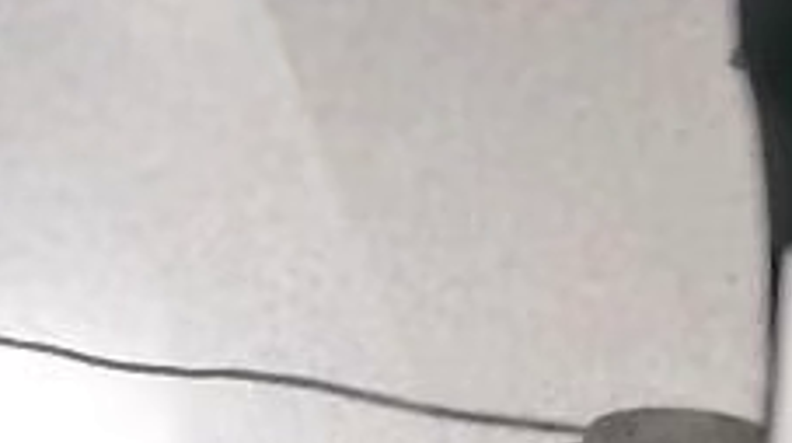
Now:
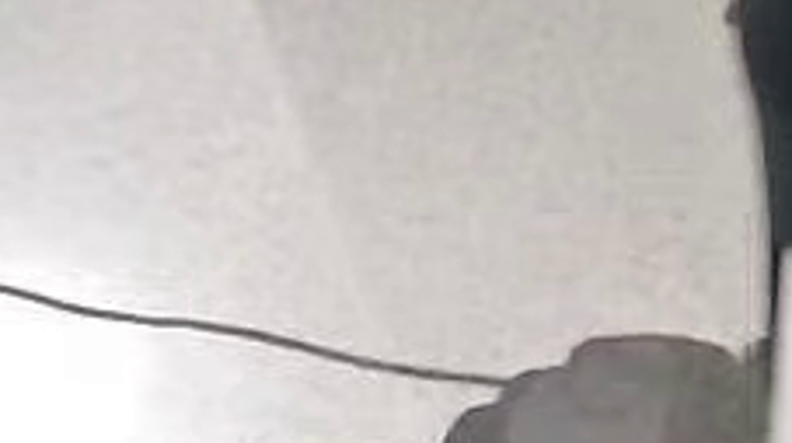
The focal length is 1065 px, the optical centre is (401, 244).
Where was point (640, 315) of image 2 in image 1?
[695, 387]
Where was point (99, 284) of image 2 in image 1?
[126, 359]
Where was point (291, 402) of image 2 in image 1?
out of view
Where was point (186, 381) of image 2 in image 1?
out of view
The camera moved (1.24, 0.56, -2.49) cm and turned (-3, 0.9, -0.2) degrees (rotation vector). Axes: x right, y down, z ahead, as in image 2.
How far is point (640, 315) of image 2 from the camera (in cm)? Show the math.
In image 1: (695, 387)
Lens distortion: small
Without the rotation = (695, 387) rotated by (3, -0.9, 0.2) degrees = (675, 331)
Parallax in x = 675 − 640 = 35 px
Pixels from centre = 675 − 401 = 274 px
Depth = (focal length × move right − pixels from centre × move ahead) ÷ parallax = (1065 × 1.24 − 274 × (-2.49)) ÷ 35 = (1320.6 − (-682.26)) ÷ 35 = 2002.86 ÷ 35 = 57.2 cm
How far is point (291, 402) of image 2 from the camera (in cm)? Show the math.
In image 1: out of view, so can't triangulate
Estimated depth ≈ 56.0 cm
